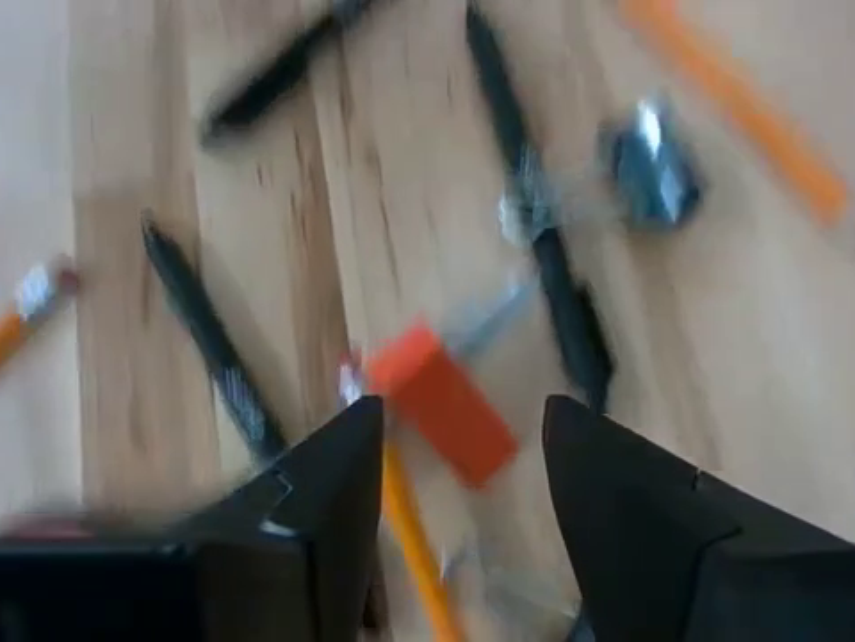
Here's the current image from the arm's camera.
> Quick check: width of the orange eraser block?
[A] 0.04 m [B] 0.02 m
B
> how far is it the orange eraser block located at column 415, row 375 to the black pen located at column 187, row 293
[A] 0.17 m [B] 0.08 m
B
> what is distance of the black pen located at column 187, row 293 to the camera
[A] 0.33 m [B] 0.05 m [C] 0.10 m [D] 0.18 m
D
